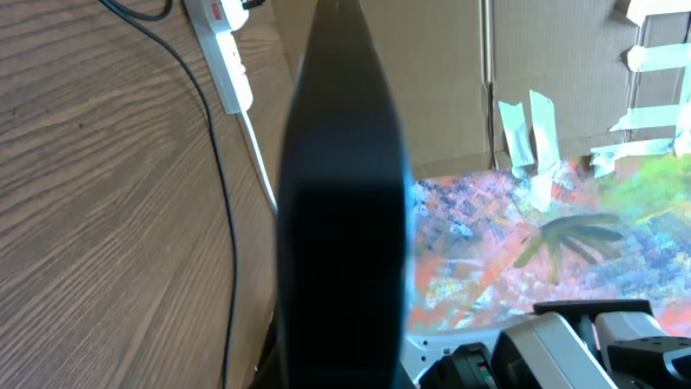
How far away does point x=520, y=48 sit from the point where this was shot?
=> Roughly 0.823 m.
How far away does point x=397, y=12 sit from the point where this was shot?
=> Roughly 0.801 m.
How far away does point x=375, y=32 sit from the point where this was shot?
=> Roughly 0.823 m.
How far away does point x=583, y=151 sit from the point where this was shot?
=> Roughly 0.933 m.
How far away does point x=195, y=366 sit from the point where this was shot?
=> Roughly 0.361 m.
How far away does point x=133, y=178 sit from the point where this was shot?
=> Roughly 0.314 m.
